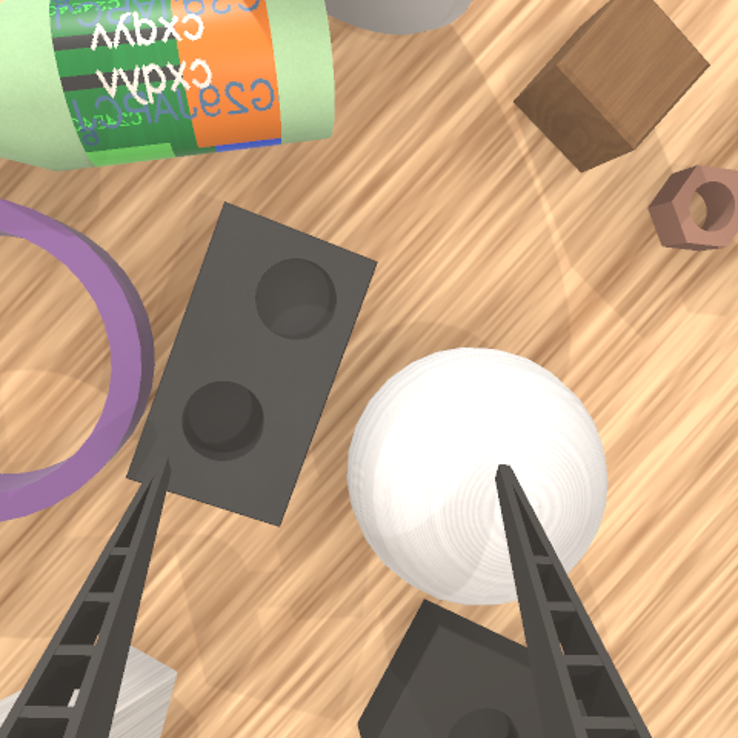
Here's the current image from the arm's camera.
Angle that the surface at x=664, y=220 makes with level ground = 90°
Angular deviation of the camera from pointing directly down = 11°
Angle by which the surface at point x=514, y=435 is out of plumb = 64°
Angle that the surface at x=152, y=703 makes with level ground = 60°
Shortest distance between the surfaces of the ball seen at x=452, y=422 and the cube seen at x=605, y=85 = 7.0 cm
